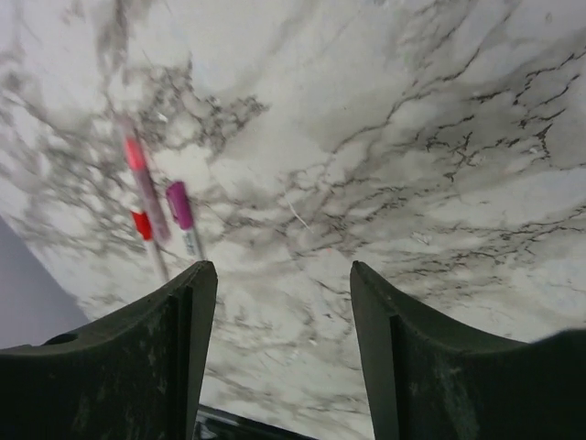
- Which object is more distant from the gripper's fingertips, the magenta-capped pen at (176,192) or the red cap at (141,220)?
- the red cap
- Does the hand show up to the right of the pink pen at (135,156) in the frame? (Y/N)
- Y
